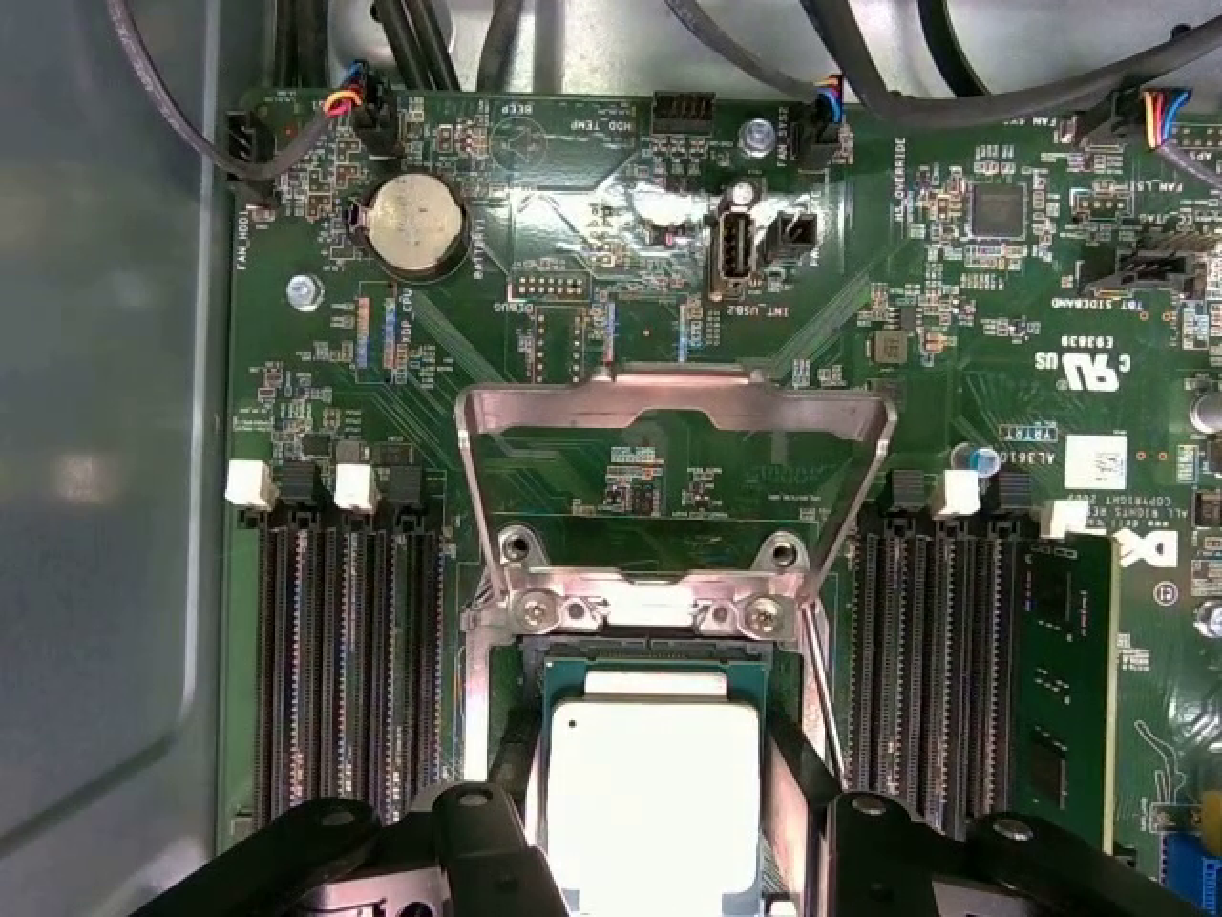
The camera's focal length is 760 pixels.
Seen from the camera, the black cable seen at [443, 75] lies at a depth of 7 in.
